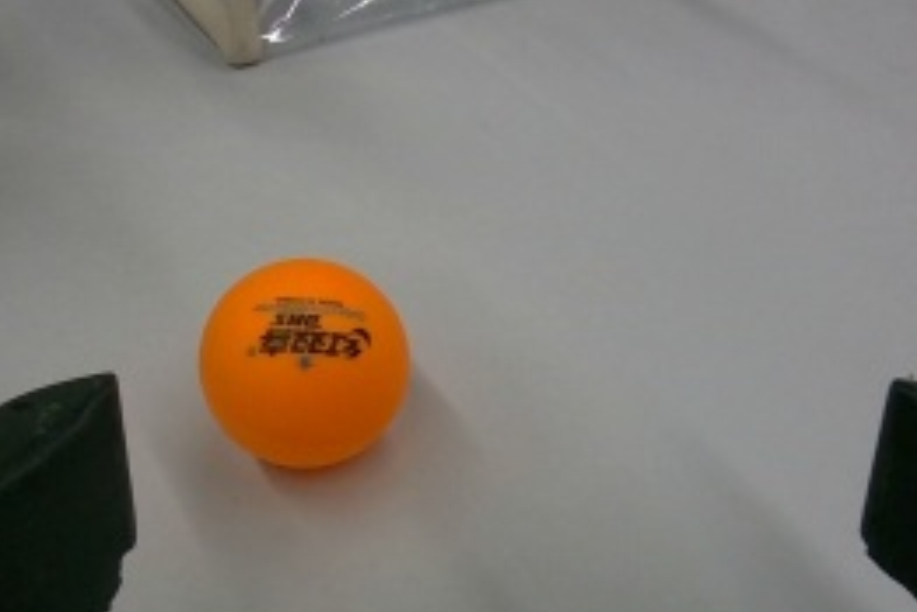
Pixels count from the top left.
From this vantage point, how far off is the orange ball at pixel (302, 358)?
Answer: Roughly 12.7 cm.
Teleop here, how wide is the orange ball at pixel (302, 358) so I can set the jaws?
Answer: Roughly 3.6 cm.
